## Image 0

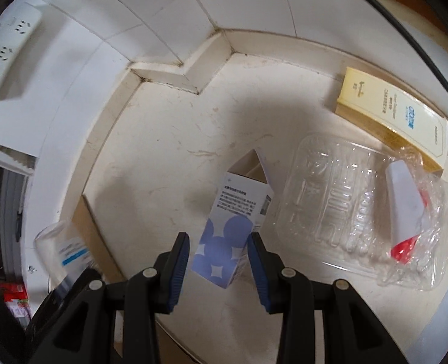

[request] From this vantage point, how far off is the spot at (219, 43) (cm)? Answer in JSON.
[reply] {"answer_cm": 19.3}
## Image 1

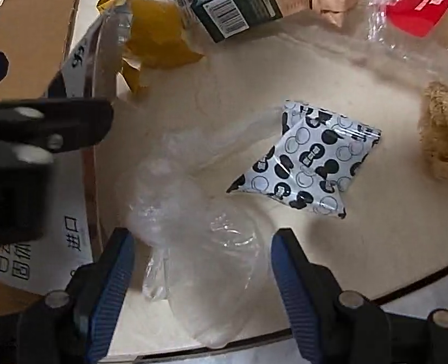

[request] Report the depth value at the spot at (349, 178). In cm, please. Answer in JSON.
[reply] {"answer_cm": 15.4}
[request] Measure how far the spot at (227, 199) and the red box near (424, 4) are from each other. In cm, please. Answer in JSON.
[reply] {"answer_cm": 14.9}
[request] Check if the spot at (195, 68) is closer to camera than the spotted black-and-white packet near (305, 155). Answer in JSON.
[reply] {"answer": false}
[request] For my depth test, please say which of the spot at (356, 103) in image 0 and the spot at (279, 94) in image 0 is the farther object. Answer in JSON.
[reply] {"answer": "spot at (279, 94) in image 0"}
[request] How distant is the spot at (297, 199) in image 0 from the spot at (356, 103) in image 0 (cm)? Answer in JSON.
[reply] {"answer_cm": 9.3}
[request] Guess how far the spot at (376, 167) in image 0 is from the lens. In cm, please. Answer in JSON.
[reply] {"answer_cm": 12.2}
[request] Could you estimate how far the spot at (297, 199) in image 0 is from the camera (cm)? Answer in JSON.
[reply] {"answer_cm": 14.6}
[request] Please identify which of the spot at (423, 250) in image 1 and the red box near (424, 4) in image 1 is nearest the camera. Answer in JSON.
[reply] {"answer": "red box near (424, 4) in image 1"}
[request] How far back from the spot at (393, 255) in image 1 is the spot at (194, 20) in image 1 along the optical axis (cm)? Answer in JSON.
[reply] {"answer_cm": 6.2}
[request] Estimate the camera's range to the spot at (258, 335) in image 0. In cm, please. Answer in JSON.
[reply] {"answer_cm": 12.6}
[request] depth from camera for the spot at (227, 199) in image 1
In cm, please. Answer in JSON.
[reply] {"answer_cm": 18.2}
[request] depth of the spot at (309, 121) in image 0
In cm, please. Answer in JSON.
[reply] {"answer_cm": 15.6}
